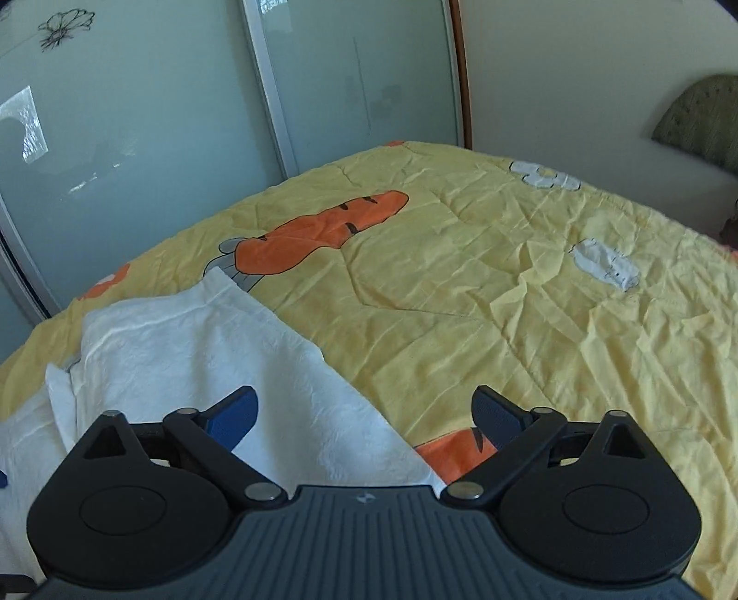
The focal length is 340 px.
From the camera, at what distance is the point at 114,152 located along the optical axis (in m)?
0.57

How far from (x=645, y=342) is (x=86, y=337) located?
41.4cm

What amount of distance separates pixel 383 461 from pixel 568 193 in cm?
37.4

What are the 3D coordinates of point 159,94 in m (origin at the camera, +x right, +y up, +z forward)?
(-0.473, 0.492, 0.571)

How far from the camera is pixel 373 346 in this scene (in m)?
0.22

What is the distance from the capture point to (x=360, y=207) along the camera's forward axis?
1.170ft

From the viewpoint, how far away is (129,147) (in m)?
0.59

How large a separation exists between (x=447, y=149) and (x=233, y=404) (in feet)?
1.64

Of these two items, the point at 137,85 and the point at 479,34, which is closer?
the point at 137,85

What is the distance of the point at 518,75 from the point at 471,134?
13.73 inches

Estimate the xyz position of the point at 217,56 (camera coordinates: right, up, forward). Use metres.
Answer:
(-0.357, 0.607, 0.606)

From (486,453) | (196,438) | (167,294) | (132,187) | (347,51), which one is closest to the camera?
(196,438)

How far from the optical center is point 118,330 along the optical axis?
0.671ft

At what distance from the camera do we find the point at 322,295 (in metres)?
0.26

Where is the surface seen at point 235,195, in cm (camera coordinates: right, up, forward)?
(-34.0, 30.0, 82.5)

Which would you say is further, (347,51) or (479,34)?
(479,34)

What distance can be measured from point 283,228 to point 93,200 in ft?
2.01

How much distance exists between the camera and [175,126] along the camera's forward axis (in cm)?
63.7

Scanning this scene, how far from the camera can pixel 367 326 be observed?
23.0 centimetres

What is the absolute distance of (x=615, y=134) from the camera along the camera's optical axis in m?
0.79

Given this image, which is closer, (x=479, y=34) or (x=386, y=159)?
(x=386, y=159)

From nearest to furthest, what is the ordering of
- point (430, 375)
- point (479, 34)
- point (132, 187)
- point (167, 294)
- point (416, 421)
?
point (416, 421) < point (430, 375) < point (167, 294) < point (132, 187) < point (479, 34)

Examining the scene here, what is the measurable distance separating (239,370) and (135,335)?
91mm
